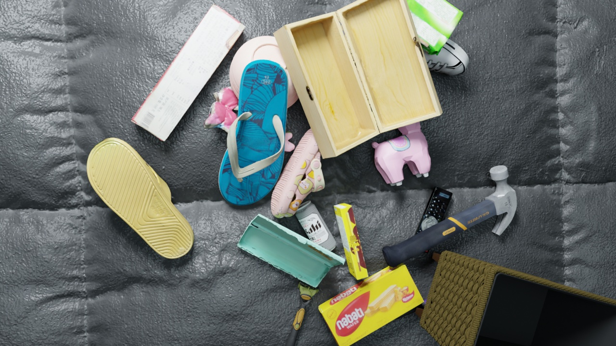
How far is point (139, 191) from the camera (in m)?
0.795
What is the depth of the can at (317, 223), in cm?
89.3
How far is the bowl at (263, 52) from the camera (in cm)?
83.8
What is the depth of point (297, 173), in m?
0.830
